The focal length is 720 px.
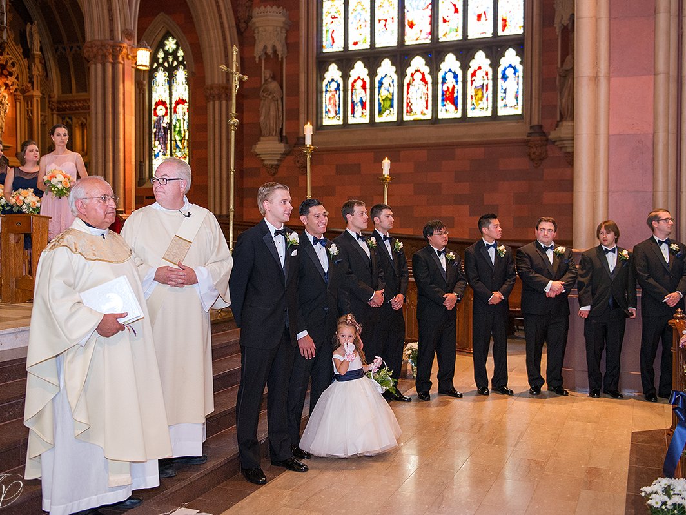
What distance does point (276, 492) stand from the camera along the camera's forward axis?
4.19 metres

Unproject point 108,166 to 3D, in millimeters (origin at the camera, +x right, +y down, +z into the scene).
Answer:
(-3535, -1376, 10894)

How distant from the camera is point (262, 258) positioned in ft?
14.2

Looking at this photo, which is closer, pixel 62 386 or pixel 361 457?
pixel 62 386

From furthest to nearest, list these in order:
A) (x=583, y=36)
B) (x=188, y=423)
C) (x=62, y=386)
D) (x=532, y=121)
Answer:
(x=532, y=121), (x=583, y=36), (x=188, y=423), (x=62, y=386)

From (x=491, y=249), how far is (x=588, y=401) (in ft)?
5.49

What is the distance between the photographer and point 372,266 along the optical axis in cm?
629

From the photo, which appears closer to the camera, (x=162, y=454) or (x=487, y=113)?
(x=162, y=454)

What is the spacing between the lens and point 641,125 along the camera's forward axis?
6817 mm

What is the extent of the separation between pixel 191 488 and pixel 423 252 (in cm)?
348

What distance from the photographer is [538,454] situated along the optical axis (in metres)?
4.93

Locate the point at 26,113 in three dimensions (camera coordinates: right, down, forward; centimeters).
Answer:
(-669, -303, 1530)

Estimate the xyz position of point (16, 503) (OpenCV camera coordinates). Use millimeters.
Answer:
(-1544, 1163, 3423)

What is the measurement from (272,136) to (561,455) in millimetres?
9842

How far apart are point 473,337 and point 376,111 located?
7364 millimetres

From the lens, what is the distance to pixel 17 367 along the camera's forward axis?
4.61 meters

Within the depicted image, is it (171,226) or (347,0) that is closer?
(171,226)

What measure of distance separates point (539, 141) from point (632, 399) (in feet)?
19.9

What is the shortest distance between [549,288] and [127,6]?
7879 mm

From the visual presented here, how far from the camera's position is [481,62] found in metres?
12.6

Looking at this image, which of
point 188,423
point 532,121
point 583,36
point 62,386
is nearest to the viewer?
point 62,386

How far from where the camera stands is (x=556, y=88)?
1175 centimetres

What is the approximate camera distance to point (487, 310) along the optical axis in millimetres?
6867
